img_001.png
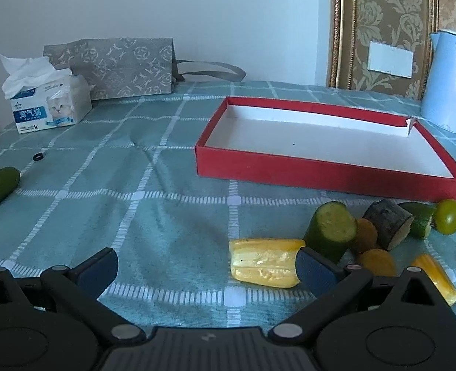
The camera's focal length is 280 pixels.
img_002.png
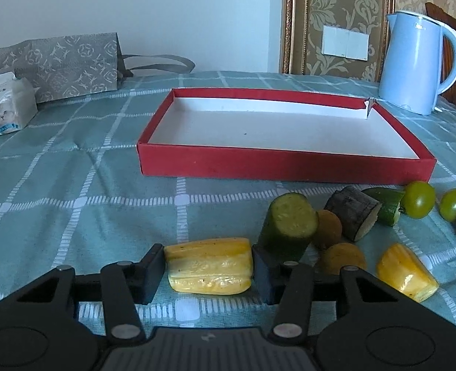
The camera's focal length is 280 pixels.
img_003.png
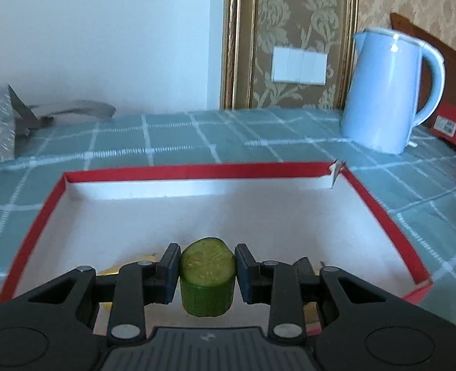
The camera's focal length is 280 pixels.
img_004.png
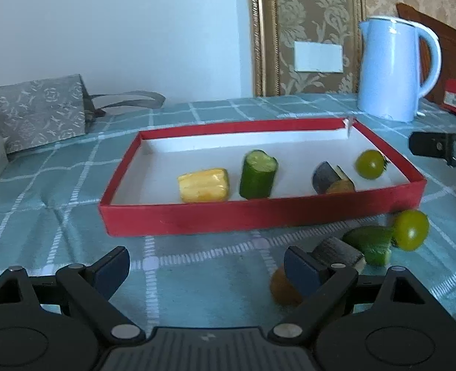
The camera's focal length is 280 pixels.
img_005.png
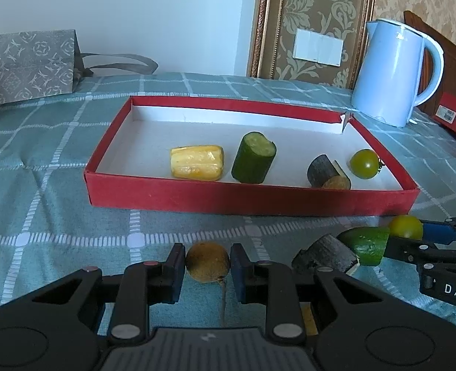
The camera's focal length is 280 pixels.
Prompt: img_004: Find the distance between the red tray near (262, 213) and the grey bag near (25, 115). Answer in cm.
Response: 46.5

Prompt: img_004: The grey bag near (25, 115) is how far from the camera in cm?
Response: 40.2

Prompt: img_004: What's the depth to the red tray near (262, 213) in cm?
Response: 22.3

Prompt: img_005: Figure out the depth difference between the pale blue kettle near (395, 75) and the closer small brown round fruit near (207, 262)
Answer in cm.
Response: 35.3

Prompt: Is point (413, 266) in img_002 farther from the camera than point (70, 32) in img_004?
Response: nope

